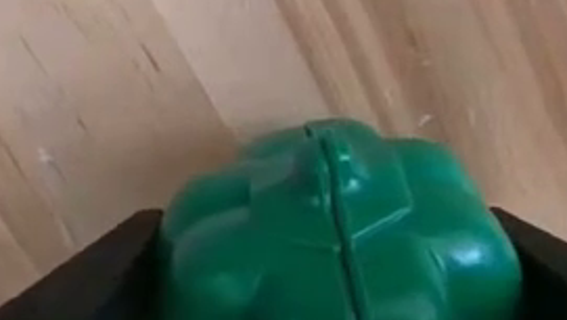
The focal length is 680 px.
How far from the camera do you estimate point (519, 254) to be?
0.091m

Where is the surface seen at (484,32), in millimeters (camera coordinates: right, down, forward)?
(33, -21, 110)

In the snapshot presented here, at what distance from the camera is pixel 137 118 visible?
115mm

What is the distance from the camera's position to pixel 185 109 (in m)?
0.114

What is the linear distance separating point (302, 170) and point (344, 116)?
0.094 ft

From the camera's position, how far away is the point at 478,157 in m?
0.118

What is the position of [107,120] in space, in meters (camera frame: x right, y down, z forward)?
(-0.030, -0.007, 0.115)

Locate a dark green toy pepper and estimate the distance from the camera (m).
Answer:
(337, 291), 0.080 m

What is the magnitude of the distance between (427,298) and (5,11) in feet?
0.259

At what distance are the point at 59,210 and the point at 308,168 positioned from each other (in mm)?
54

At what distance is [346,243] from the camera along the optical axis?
0.082m

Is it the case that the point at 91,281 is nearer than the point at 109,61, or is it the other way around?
the point at 91,281

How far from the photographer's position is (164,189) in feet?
0.391

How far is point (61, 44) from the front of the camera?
0.361ft

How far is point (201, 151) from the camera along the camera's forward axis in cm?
11.7

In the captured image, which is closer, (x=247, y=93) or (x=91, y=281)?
(x=91, y=281)

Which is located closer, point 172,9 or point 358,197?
point 358,197

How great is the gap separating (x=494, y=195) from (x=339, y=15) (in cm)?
4.2
